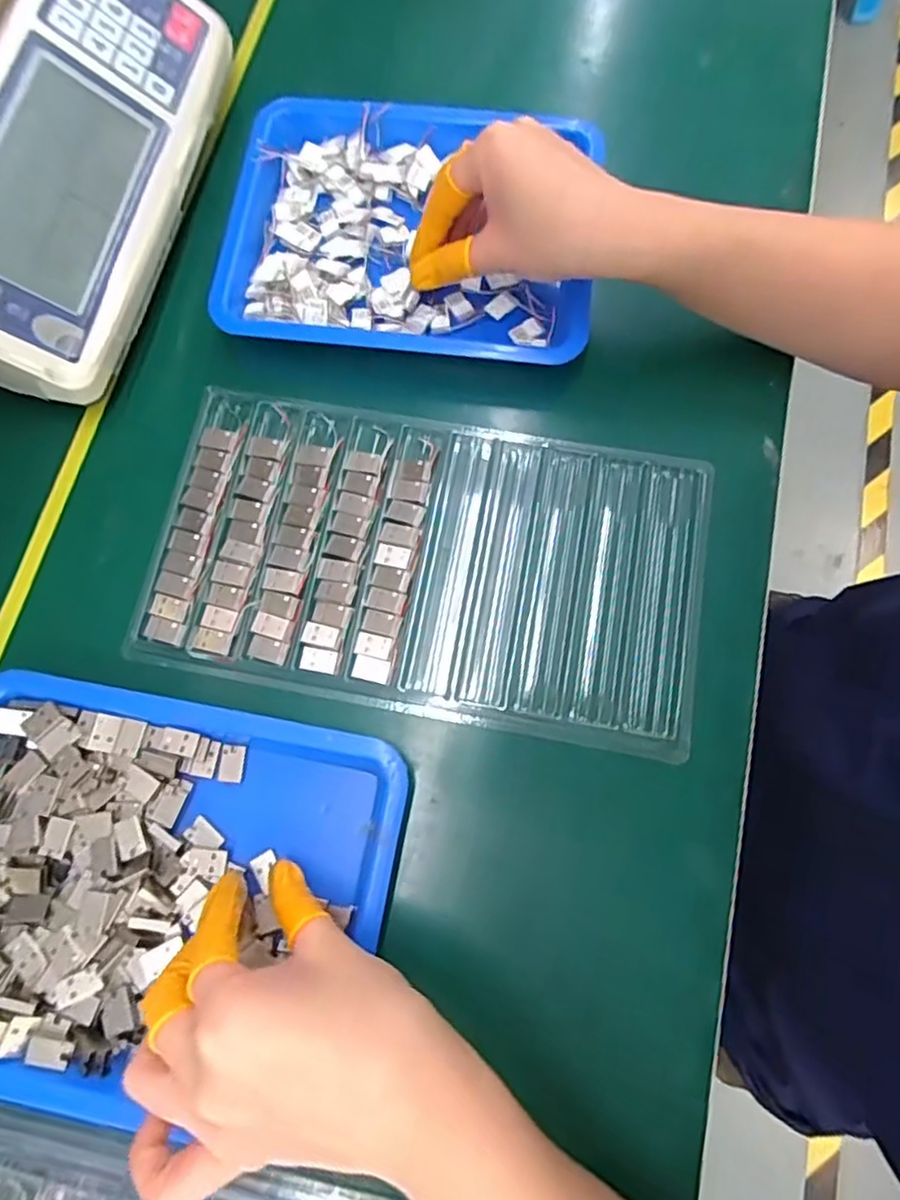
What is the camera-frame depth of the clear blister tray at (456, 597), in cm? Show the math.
Edge pixels: (162, 526), (697, 615)
True size across the view: about 29.3 cm
Apparent size = sqrt((697 - 162)^2 + (615 - 526)^2) = 542 px
Focal length: about 650 px
Distance from the camera = focal length * true size / apparent size = 650 * 29.3 / 542 = 35.1 cm
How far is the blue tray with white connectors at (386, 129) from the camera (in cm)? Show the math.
Edge pixels: (218, 254), (592, 286)
True size across the view: about 22.5 cm
Apparent size = sqrt((592 - 218)^2 + (286 - 254)^2) = 375 px
Distance from the camera = focal length * true size / apparent size = 650 * 22.5 / 375 = 39.0 cm
